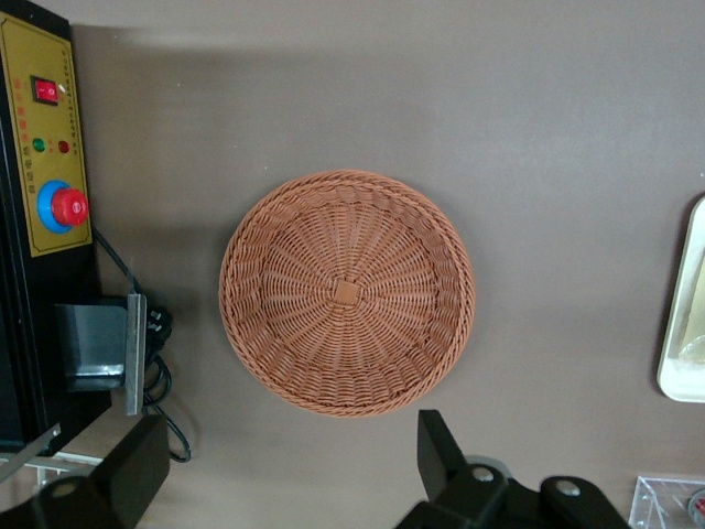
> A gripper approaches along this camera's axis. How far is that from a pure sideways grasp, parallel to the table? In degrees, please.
78°
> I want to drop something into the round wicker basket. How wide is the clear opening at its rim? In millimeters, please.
274 mm
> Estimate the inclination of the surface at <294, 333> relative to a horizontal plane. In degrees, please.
3°
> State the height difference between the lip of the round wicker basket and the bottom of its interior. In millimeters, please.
44 mm
